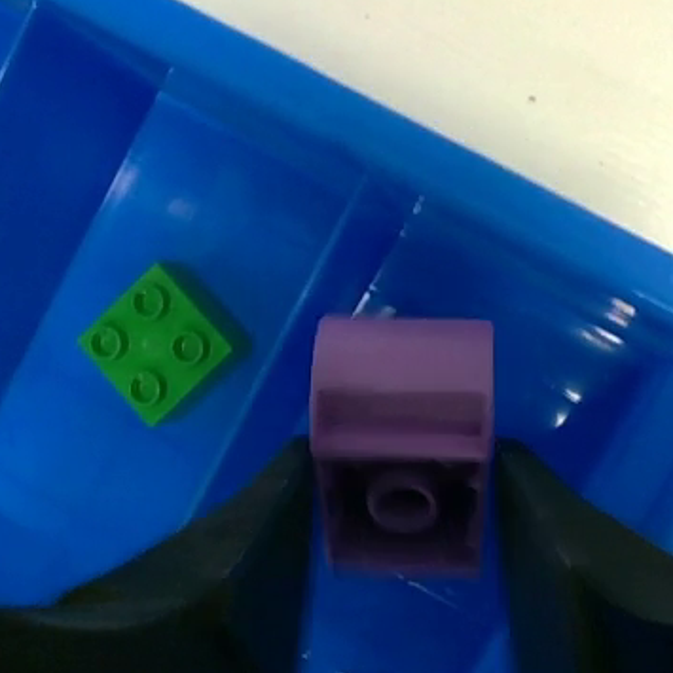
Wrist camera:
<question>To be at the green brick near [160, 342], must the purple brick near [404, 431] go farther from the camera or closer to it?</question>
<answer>farther</answer>
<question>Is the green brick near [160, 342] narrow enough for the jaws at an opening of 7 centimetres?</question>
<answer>yes</answer>
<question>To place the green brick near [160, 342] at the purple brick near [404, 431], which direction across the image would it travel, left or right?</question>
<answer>right</answer>
